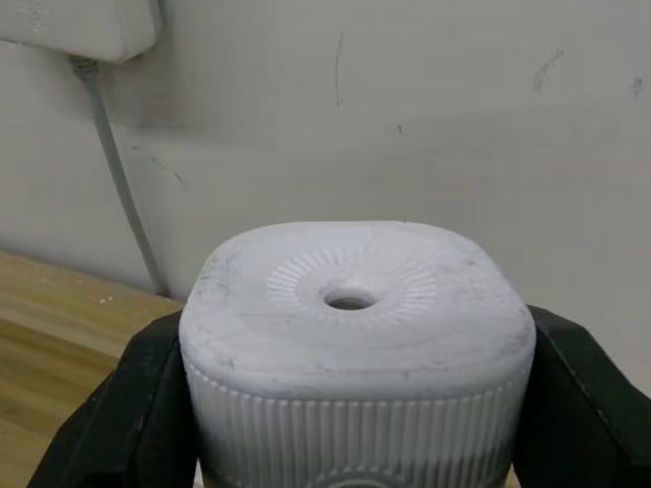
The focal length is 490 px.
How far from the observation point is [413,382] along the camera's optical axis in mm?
63

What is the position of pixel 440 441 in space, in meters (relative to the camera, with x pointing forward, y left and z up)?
(0.066, -0.016, -0.027)

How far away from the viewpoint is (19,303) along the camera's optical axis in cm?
33.0

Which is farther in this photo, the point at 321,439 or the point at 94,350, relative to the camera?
the point at 94,350

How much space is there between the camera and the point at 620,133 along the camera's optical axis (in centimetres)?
18.4

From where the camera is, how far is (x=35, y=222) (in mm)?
350

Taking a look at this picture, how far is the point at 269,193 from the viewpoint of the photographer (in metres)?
0.26

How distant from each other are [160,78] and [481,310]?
0.674 feet

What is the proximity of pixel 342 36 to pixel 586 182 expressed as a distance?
0.370 feet

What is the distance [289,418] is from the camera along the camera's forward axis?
0.06m

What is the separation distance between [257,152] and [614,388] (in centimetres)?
20.0

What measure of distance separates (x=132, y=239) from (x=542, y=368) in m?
0.30

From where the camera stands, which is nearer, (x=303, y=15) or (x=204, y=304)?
(x=204, y=304)

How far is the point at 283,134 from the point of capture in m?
0.23

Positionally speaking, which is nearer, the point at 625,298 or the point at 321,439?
the point at 321,439

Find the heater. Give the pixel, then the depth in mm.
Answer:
(354, 368), 64 mm

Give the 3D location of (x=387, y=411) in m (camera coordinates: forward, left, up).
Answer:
(0.063, -0.008, -0.022)

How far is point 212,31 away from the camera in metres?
0.21
